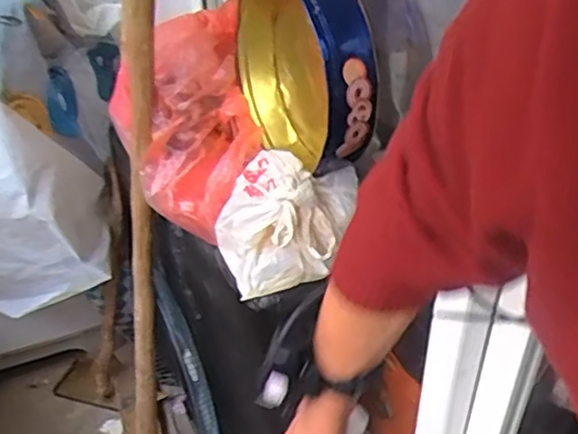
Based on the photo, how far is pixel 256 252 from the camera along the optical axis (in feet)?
2.67

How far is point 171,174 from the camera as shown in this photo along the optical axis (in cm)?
92.7

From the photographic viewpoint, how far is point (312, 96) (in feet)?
3.00

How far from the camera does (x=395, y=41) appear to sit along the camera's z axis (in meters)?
1.30

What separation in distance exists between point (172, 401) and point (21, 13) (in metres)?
0.83

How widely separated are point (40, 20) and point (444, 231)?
1003mm

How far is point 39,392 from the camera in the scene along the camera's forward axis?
1.47m

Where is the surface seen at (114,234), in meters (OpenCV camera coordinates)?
(-0.357, 0.037, 1.328)

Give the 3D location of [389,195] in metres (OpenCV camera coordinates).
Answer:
(0.053, -0.011, 0.332)

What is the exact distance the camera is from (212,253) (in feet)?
3.06

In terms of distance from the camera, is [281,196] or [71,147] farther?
[71,147]

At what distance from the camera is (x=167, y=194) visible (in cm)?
89.5

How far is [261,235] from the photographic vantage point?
80.1 centimetres

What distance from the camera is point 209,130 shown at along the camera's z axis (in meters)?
0.90

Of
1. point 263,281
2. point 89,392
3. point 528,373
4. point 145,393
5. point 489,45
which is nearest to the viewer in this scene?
point 489,45

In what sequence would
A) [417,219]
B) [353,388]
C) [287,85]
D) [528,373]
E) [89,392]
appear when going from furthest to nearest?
1. [89,392]
2. [287,85]
3. [528,373]
4. [353,388]
5. [417,219]

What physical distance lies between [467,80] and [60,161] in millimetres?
1073

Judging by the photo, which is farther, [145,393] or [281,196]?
[145,393]

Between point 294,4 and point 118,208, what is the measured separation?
58.3cm

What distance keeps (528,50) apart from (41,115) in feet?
3.55

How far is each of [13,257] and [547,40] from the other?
1151mm

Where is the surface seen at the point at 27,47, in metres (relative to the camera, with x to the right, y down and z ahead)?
(-0.425, -0.274, 1.097)

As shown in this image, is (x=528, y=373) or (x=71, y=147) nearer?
(x=528, y=373)
